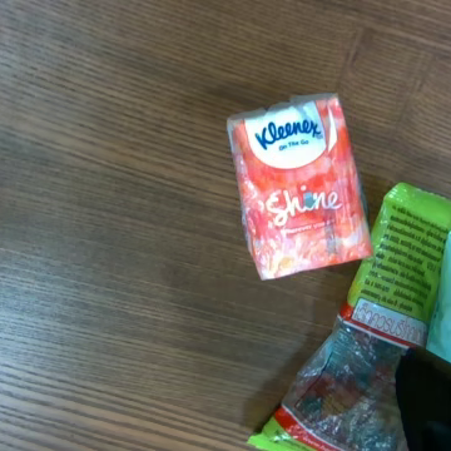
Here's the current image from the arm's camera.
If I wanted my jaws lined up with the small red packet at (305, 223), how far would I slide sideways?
4.8 cm to the right
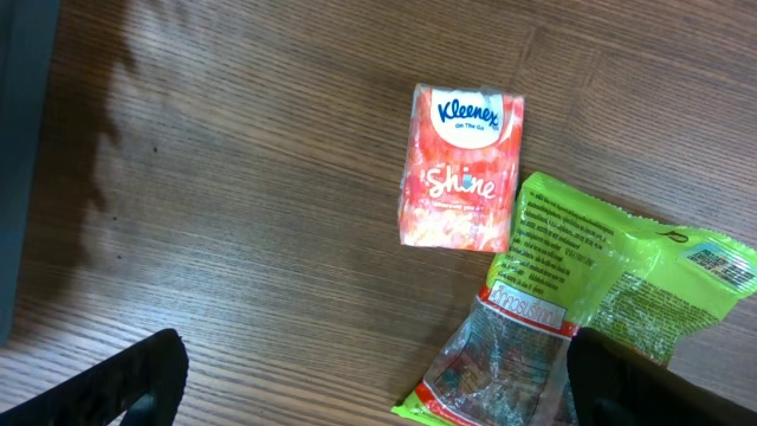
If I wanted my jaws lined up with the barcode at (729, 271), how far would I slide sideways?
18.8 cm to the right
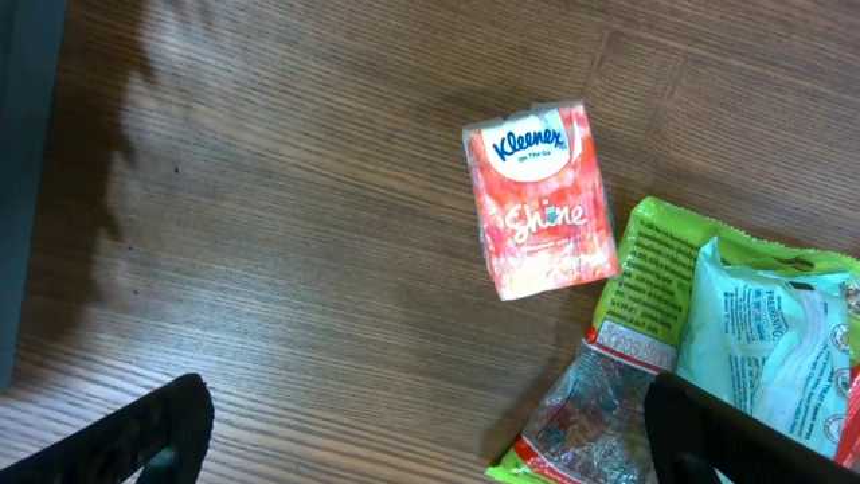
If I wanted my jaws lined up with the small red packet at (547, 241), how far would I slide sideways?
4.8 cm to the right
